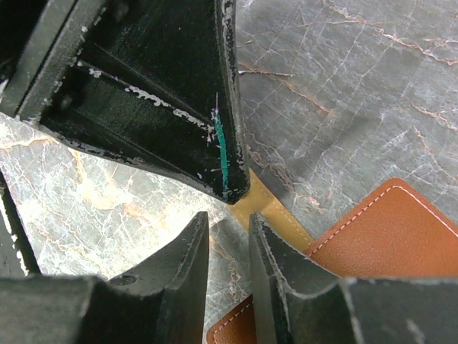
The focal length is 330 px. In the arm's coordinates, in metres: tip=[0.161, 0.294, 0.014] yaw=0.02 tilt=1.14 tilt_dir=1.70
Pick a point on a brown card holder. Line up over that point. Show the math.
Brown card holder: at (395, 240)
Spot straight below the gripper: (233, 220)
Error right in the image ~ 0.067 m
Error up in the image ~ -0.011 m
Image right, in the arm's axes = (cos(yaw), sin(yaw)) = (cos(0.02), sin(0.02)) = (1.000, 0.020)
Image up, in the arm's axes = (-sin(yaw), cos(yaw)) = (-0.020, 1.000)
Move = error right * image right + error up * image up = 0.067 * (1.000, 0.020) + (-0.011) * (-0.020, 1.000) = (0.067, -0.010) m
Target = tip + move = (0.161, 0.294) + (0.067, -0.010) = (0.228, 0.284) m
Length of the move = sqrt(0.067**2 + (-0.010)**2) = 0.068 m
Lined up before moving (within 0.02 m)? 0.068 >= 0.02, so no
